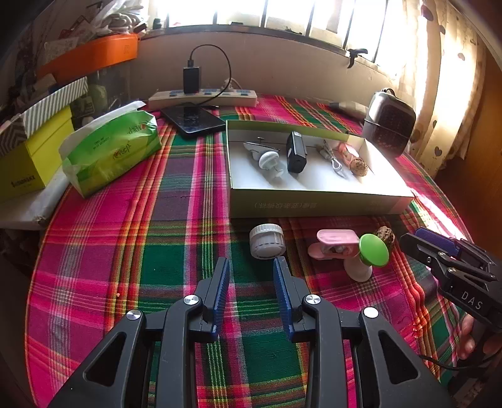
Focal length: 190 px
Since the small white jar won't move, the green-capped bottle must go to the left in the image to meet it.
For the shallow box located at (319, 205) to end up where the pink clip located at (336, 243) is, the camera-frame move is 0.003 meters to the right, 0.032 meters down and 0.033 meters back.
